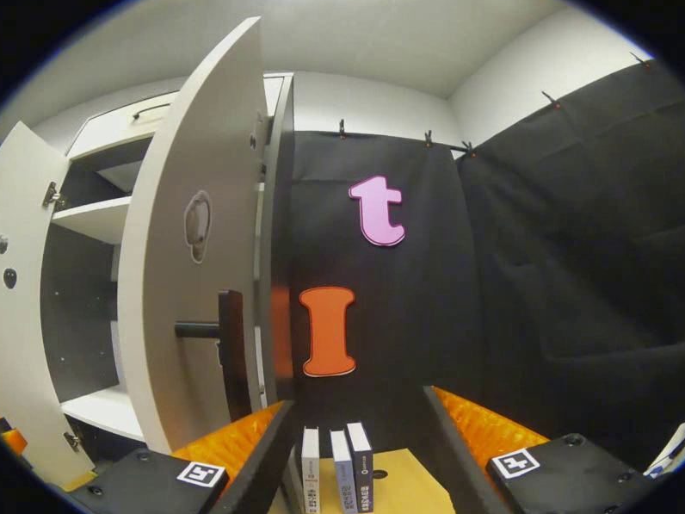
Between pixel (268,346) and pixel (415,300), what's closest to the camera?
Pixel (268,346) is closest.
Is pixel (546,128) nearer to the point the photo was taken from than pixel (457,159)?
yes
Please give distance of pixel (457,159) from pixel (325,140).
It's about 59.0 centimetres.
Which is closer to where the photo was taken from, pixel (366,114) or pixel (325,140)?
Pretty sure it's pixel (325,140).
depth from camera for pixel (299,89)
I'd estimate 116.8 centimetres.
